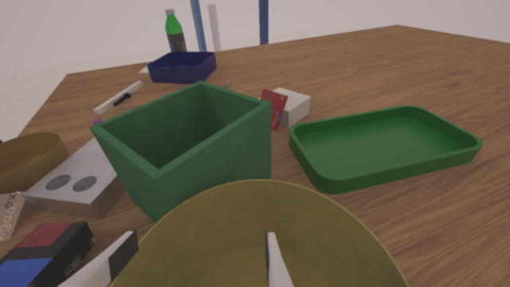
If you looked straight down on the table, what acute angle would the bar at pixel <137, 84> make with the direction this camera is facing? 12 deg
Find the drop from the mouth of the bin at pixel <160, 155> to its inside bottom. 120 mm
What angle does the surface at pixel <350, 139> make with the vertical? 90 deg
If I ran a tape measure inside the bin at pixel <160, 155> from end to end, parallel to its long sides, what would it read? 141 mm
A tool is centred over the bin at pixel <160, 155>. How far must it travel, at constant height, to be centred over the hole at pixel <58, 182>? 199 mm
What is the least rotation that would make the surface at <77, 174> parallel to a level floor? 0 deg
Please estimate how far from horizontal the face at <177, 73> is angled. 90 deg
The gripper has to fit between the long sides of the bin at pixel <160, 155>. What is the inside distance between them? 115 mm
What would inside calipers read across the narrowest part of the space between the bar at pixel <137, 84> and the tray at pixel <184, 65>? 29 mm
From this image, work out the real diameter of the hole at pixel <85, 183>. 29 mm
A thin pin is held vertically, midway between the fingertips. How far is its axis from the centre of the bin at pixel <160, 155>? 173 mm
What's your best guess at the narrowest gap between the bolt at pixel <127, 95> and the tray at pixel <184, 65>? 105 mm
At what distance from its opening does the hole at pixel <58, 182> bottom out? 15 mm
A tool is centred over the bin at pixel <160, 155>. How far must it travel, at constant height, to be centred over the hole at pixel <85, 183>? 159 mm
